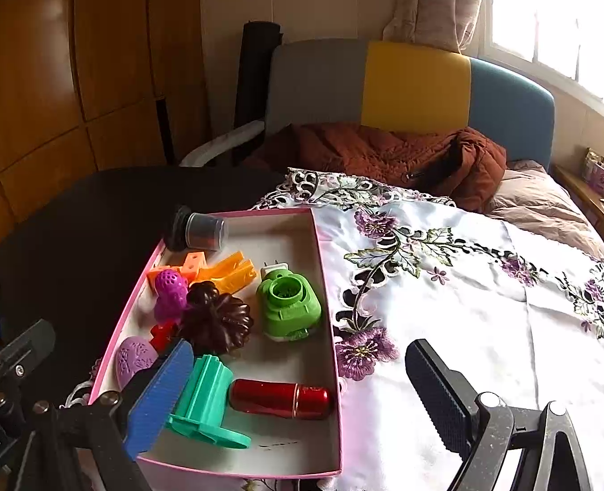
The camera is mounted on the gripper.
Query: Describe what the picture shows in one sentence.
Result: A shallow pink-edged box of colourful small objects sits in front of two black gripper arms, beside a white cloth with purple flowers, with a grey, yellow and blue headboard behind.
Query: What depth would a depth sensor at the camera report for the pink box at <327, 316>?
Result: I'd say 0.214 m.
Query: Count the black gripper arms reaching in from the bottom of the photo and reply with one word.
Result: Two
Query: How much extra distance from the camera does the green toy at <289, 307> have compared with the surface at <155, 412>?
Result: It's 0.143 m farther away.
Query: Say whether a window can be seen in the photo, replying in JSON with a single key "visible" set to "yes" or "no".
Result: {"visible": "yes"}
